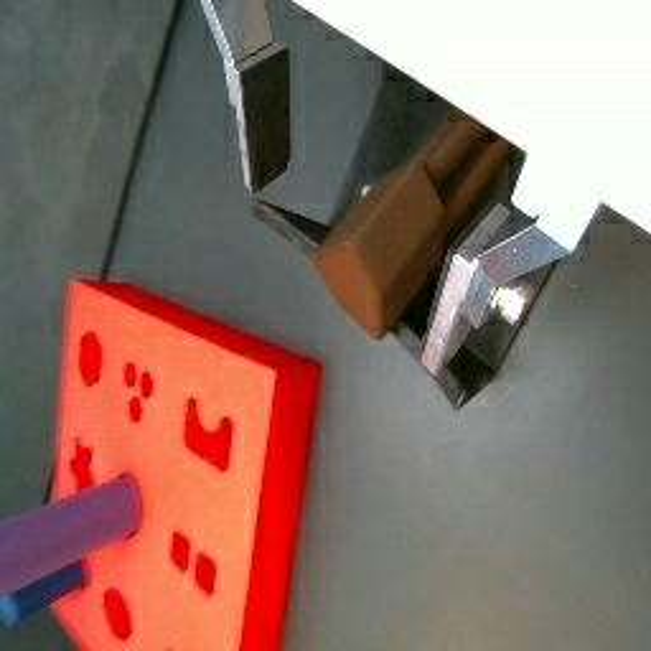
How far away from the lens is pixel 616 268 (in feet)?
0.592

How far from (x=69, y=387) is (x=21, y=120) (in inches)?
6.90

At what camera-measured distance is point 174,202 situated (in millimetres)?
343

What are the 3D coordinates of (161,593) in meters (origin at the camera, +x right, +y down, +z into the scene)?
(-0.110, 0.141, 0.279)

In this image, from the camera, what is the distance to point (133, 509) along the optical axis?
286 millimetres

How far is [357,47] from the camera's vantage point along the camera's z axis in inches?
9.80

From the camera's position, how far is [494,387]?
208 mm

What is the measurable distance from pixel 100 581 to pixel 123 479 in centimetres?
8.3

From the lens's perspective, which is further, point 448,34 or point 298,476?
point 298,476

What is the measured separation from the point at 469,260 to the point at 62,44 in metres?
0.370

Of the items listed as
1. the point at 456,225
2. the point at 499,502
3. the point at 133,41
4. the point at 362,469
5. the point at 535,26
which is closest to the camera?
the point at 535,26

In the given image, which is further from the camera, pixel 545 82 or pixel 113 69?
pixel 113 69

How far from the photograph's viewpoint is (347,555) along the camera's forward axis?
0.256 m

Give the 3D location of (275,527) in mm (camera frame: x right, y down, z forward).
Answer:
(-27, 95, 251)

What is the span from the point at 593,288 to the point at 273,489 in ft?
0.616

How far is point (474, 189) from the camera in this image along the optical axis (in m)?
0.181

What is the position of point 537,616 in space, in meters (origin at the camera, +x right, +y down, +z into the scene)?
(0.111, 0.109, 0.199)

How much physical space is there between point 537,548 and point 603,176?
0.594 feet

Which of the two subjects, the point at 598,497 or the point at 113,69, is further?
the point at 113,69

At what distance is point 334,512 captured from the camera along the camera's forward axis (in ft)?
0.856

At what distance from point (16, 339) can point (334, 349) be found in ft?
1.122

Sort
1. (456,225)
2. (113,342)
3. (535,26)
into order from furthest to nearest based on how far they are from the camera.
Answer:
(113,342) → (456,225) → (535,26)

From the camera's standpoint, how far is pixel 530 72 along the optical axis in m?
0.065
